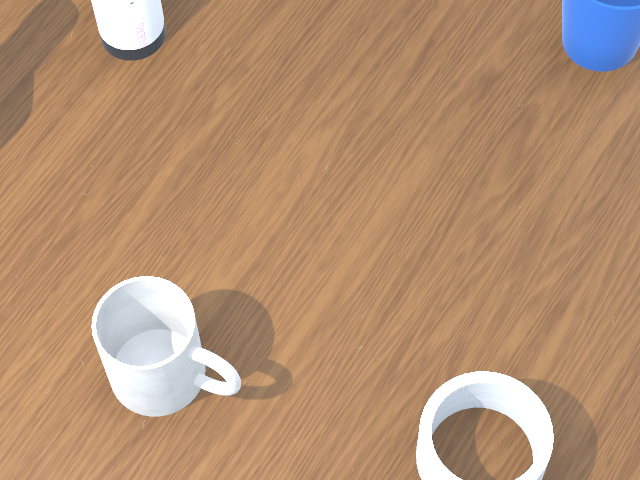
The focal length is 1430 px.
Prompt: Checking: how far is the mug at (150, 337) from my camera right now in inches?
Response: about 42.3 in

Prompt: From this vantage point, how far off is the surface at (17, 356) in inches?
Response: about 42.3 in

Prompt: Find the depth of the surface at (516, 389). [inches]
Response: about 39.6 in

